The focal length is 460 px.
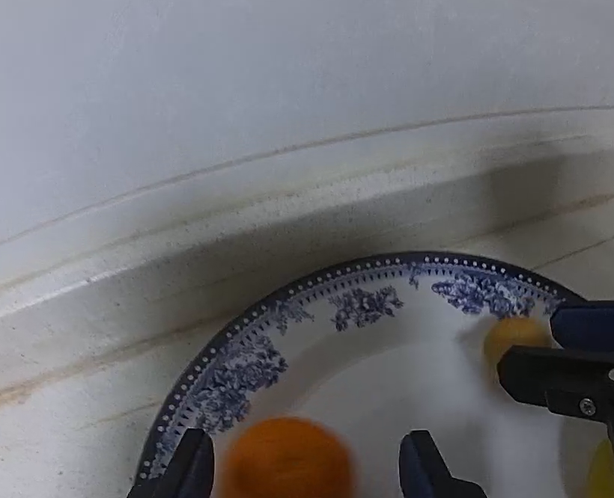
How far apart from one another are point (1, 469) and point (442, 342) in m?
0.186

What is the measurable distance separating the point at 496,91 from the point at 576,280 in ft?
0.338

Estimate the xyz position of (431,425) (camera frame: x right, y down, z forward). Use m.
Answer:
(0.045, 0.062, 0.152)

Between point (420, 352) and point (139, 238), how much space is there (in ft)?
0.374

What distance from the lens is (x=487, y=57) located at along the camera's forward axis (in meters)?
0.167

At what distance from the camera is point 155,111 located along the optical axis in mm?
133

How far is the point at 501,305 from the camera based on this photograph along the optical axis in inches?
7.12

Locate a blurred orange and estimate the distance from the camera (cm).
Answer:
(289, 481), 11.0 cm

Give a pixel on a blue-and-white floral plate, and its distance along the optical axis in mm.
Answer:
[230,369], 158 mm

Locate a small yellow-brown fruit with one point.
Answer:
(514,339)

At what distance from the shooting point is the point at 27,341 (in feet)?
0.497

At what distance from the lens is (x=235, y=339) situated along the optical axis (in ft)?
0.544

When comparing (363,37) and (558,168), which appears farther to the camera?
(558,168)

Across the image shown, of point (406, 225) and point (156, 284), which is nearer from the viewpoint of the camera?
point (156, 284)

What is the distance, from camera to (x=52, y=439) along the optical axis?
149 mm

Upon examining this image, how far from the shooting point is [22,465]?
140 mm

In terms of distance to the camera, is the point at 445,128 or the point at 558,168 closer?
the point at 445,128

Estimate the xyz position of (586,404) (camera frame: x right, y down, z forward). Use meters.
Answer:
(0.074, 0.038, 0.099)

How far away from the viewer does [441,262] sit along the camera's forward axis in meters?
0.192

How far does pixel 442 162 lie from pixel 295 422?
0.125 m
